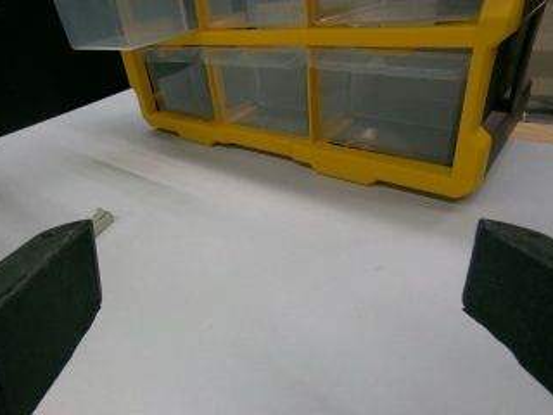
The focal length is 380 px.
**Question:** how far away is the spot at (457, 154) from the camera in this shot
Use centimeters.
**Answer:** 26.0 cm.

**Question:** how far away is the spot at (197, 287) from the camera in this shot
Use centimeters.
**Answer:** 23.6 cm.

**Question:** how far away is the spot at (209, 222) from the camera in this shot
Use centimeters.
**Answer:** 29.6 cm.

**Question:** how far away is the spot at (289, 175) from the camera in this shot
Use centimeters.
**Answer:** 34.5 cm.

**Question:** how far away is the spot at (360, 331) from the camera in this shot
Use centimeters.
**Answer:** 19.8 cm.

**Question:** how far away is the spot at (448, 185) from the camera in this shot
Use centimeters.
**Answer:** 27.3 cm.

